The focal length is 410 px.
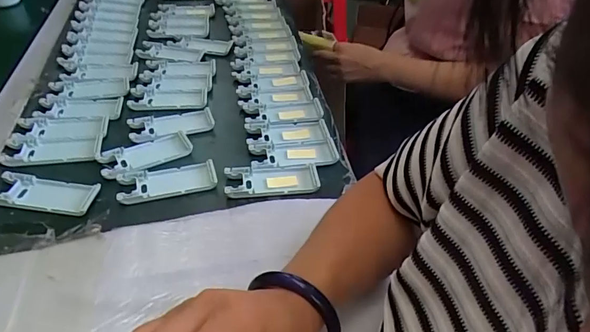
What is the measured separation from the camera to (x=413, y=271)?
27.8 centimetres

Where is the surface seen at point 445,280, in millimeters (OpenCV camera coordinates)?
(92, 70, 256)

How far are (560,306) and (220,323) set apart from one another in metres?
0.161

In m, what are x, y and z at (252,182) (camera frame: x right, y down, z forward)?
(-0.049, 0.019, 0.474)

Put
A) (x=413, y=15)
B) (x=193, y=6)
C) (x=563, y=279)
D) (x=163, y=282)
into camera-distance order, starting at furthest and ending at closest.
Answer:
(x=193, y=6) → (x=413, y=15) → (x=163, y=282) → (x=563, y=279)

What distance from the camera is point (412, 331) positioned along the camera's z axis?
0.275 meters

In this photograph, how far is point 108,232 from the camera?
38.8 cm

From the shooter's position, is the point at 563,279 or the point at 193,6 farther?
the point at 193,6

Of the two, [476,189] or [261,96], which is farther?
[261,96]

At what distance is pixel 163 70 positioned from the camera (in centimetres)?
62.1

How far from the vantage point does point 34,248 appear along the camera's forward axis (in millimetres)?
381

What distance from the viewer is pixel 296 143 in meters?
0.520

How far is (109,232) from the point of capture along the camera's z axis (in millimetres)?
387

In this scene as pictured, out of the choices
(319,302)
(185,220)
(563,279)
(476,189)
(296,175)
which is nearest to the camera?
(563,279)

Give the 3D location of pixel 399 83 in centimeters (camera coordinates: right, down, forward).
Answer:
(19.4, -15.3, 76.8)

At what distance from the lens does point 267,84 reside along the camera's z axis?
0.614 meters

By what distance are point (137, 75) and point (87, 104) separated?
0.086 meters

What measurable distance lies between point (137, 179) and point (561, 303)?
15.68 inches

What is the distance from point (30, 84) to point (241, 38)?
0.326 m

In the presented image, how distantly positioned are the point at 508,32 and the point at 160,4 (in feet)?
2.037

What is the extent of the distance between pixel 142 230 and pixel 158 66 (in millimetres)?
323

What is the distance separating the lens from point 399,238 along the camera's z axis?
1.177ft

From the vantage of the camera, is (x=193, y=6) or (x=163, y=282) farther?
(x=193, y=6)
